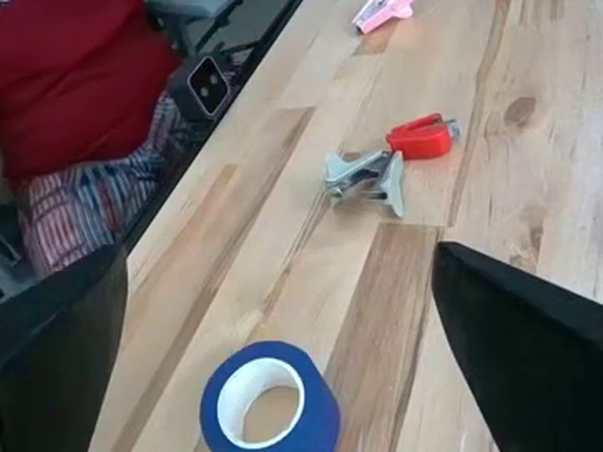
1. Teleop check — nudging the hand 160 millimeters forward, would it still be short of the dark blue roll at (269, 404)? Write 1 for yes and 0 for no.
0
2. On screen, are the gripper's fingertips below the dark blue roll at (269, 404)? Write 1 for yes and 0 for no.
0
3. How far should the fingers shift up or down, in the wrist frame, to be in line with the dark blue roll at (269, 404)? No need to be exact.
down: 150 millimeters
